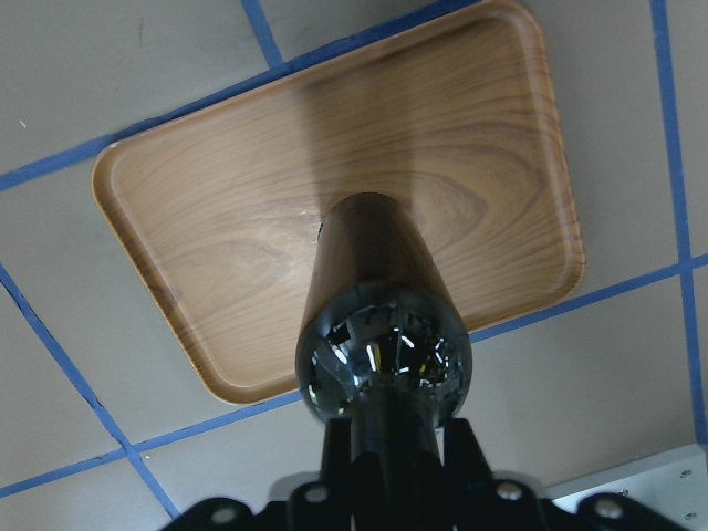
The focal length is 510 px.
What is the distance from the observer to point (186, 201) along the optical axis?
346 millimetres

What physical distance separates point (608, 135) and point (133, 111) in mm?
312

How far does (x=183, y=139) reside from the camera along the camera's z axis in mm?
329

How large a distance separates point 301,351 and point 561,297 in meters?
0.26

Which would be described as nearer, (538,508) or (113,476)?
(538,508)

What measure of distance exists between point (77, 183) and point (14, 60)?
79mm

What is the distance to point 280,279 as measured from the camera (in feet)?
1.23

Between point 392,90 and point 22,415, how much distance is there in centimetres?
38.3

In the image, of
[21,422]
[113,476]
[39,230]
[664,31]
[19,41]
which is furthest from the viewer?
[113,476]

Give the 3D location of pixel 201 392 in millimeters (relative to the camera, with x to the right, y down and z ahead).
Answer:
(-126, 103, 412)

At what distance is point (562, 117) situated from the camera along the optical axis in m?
0.34

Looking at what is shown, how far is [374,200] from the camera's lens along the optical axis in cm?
33.7

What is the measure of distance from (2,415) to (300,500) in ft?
1.34

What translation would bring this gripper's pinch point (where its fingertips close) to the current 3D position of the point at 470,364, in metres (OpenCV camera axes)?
(0.032, -0.019, 0.041)

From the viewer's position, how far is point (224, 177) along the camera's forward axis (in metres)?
0.34

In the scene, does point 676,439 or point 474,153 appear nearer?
point 474,153

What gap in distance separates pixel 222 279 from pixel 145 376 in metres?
0.11

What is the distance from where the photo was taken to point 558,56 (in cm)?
32.4

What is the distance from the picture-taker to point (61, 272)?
1.186 feet

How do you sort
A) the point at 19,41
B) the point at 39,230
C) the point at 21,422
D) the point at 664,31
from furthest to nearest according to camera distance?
the point at 21,422
the point at 39,230
the point at 664,31
the point at 19,41

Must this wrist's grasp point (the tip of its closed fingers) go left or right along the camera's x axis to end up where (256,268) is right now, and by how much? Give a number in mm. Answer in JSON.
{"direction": "left", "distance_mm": 86}

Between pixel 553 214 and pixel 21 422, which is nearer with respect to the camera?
pixel 553 214

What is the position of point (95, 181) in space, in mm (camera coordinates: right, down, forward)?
(-172, -54, 334)

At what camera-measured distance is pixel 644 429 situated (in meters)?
0.46

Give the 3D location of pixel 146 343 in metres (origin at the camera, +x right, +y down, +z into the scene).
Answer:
(-0.162, 0.060, 0.390)

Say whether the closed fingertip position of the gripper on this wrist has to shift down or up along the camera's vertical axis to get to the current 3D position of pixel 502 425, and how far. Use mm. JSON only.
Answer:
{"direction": "down", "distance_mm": 82}

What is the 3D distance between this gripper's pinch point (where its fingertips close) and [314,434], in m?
0.30
